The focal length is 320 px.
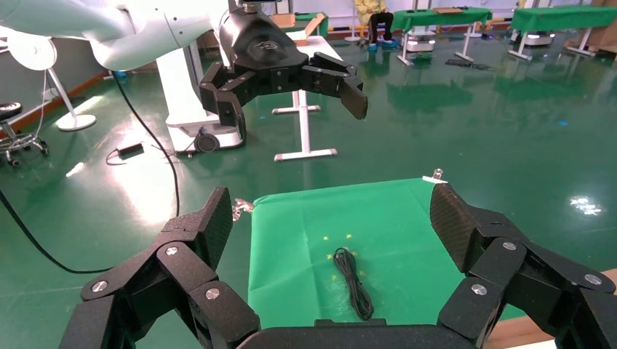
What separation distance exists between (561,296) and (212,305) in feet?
0.315

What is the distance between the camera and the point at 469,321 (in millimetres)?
72

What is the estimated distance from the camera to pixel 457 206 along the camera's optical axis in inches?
4.95

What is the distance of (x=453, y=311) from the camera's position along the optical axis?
0.244 feet

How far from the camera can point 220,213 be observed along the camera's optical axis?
131 mm

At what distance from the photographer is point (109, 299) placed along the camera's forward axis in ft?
0.267

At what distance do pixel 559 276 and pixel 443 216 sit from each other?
51 millimetres

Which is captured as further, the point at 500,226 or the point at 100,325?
the point at 500,226

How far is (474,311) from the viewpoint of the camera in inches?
2.92

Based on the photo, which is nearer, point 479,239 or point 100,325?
point 100,325

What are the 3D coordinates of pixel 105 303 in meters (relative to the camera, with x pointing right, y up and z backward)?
(-0.052, -0.032, -0.080)

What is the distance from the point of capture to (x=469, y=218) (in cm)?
11.7

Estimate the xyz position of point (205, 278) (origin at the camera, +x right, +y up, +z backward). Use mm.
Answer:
(-29, -28, -88)

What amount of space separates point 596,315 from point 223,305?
0.091 meters

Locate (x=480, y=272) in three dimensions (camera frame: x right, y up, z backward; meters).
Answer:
(0.047, -0.026, -0.088)

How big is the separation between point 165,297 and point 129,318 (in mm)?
11

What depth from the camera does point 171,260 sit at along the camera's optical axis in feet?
0.314

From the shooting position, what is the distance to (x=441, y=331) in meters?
0.067

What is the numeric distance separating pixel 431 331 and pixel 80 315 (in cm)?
8.3

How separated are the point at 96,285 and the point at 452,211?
125 mm
